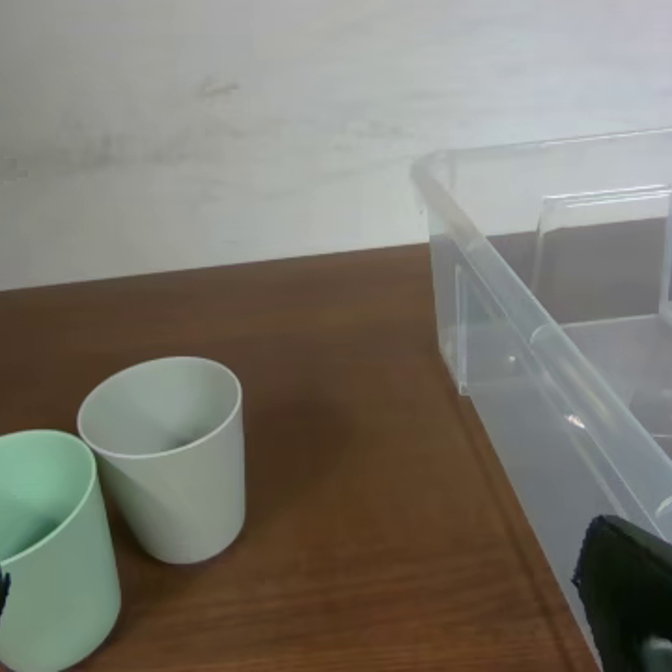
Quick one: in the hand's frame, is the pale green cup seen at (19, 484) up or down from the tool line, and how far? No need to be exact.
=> down by 11 cm
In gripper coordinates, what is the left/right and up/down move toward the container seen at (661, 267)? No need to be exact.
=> right by 26 cm / down by 8 cm
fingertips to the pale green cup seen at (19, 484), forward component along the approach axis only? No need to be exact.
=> 15 cm
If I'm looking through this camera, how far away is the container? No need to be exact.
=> 44 cm
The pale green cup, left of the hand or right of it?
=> left
